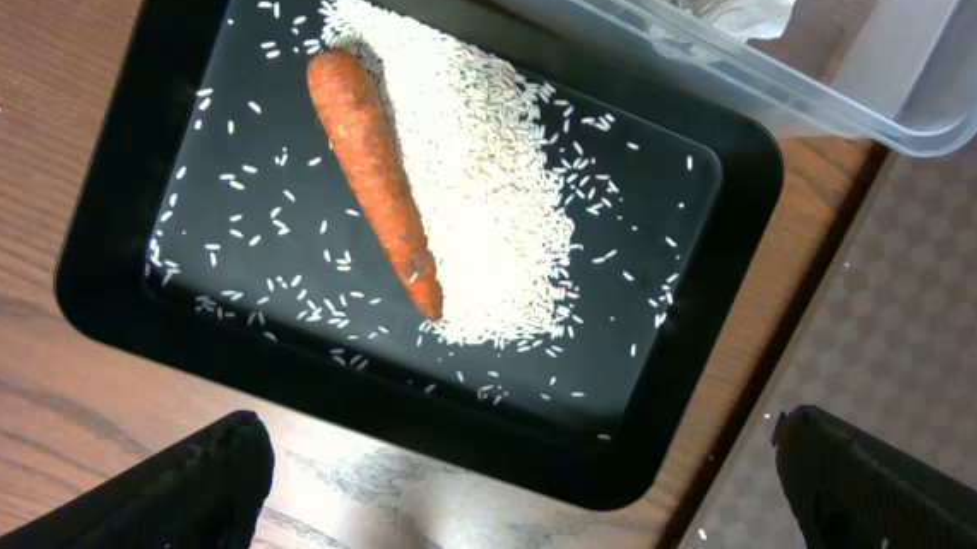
- end effector move to the carrot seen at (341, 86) (L/R, U/D, F/B) (millimeters; use signs: + is right and up and forward): (-75, 28, 170)
